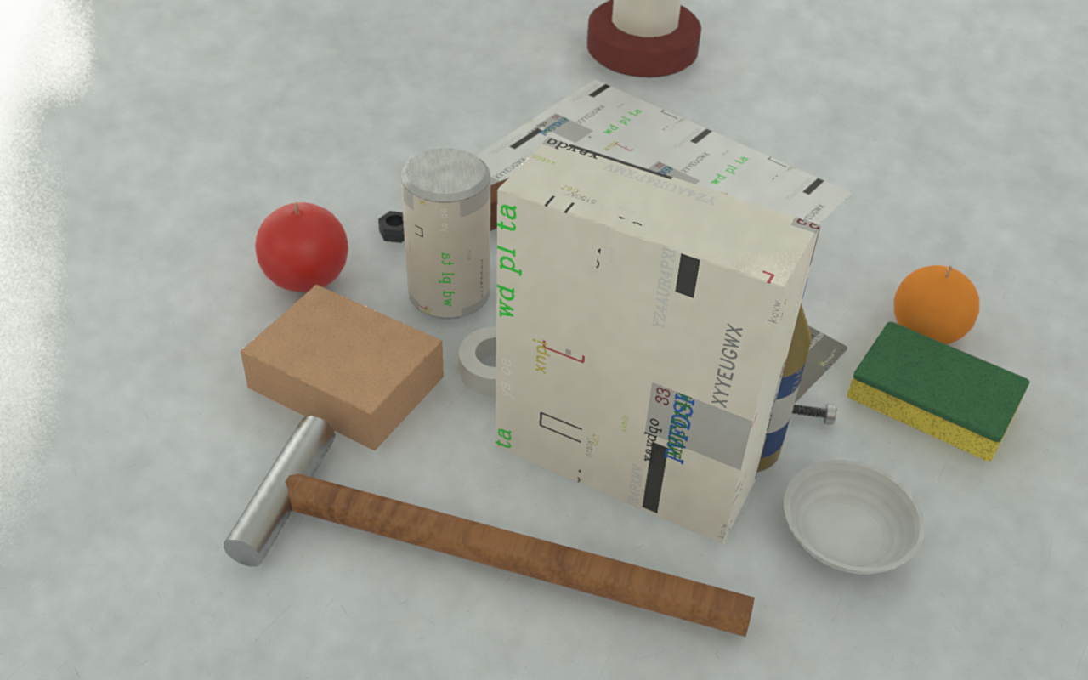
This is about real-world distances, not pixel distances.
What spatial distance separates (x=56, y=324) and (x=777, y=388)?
55.2cm

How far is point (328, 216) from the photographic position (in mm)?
889

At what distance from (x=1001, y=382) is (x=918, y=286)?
0.309ft

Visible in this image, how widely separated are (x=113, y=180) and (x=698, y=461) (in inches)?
24.10

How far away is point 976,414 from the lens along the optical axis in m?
0.804

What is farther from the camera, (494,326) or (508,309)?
(494,326)

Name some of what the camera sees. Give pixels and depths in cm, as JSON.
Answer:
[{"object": "box", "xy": [344, 365], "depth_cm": 80.0}, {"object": "hammer", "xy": [462, 539], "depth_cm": 71.5}]

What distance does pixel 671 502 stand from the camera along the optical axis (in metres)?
0.745

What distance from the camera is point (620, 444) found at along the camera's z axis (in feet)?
2.406

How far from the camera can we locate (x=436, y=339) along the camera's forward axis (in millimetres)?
822

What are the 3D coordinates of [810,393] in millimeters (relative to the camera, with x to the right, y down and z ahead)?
(201, 41, 851)

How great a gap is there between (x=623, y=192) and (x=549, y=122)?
0.478 m

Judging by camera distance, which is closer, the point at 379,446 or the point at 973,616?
the point at 973,616

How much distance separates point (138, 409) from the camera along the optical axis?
0.816 m

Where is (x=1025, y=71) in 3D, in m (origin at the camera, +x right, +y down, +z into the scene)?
(0.516, -0.288, 1.211)

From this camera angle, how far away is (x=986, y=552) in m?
0.750

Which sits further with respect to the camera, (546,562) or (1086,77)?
(1086,77)

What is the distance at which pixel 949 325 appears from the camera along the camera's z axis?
0.857 metres
